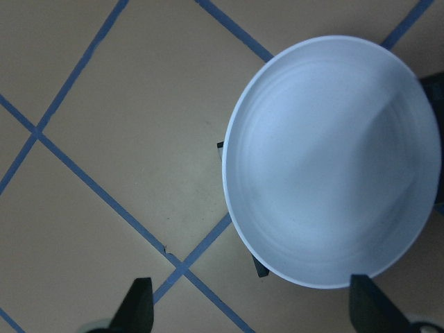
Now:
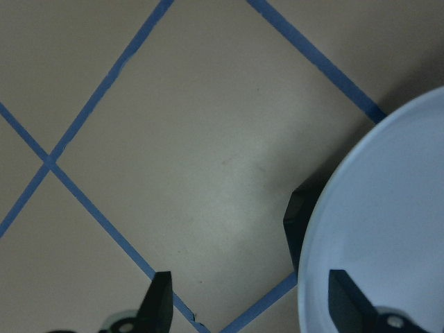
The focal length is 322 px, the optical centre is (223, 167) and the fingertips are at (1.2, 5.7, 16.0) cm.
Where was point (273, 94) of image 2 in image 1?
[213, 63]
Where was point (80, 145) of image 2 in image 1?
[62, 116]
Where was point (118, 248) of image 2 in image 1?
[99, 199]
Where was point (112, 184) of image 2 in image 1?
[91, 146]
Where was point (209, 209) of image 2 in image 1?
[171, 159]
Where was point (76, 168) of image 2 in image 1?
[60, 135]
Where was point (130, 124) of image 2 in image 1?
[104, 96]
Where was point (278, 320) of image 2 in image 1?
[230, 242]
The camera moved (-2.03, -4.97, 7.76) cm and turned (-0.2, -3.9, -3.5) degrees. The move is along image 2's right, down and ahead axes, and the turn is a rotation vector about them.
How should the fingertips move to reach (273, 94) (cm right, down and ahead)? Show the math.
Match in image 1: (213, 63)
Lens distortion: small
With the camera's turn undone = (213, 63) rotated by (0.2, 3.9, 3.5) degrees = (241, 62)
Parallax in x = 241 - 273 = -32 px
Pixels from centre = 241 - 223 = 18 px
Depth = (focal length × move right - pixels from centre × move ahead) / parallax = (322 × (-2.03) - 18 × 7.76) / (-32) = (-653.66 - 139.68) / (-32) = -793.34 / (-32) = 24.8 cm
Right of the camera = (x - centre x) × depth / focal length = (273 - 223) × 24.8 / 322 = 3.9 cm
Down from the camera = (y - centre y) × depth / focal length = (94 - 167) × 24.8 / 322 = -5.6 cm
From the fingertips = (right, down, depth) - fingertips = (3.9, -5.6, 24.8) - (1.2, 5.7, 16.0) = (2.7, -11.3, 8.8) cm
If I closed now, would that point be between the fingertips? no
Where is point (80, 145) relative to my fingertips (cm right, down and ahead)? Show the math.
Match in image 1: (62, 116)
Lens distortion: small
With the camera's turn undone = (62, 116) rotated by (0.2, 3.9, 3.5) degrees = (92, 108)
Parallax in y = 108 - 145 = -37 px
Pixels from centre = 108 - 167 = -59 px
Depth = (focal length × move down - pixels from centre × move ahead) / parallax = (322 × (-4.97) - (-59) × 7.76) / (-37) = (-1600.34 - (-457.84)) / (-37) = -1142.5 / (-37) = 30.9 cm
Right of the camera ≈ -13.8 cm
Down from the camera ≈ -2.2 cm
From the fingertips = (right, down, depth) - fingertips = (-13.8, -2.2, 30.9) - (1.2, 5.7, 16.0) = (-15.0, -7.9, 14.9) cm
If I closed now, would that point be between the fingertips? no
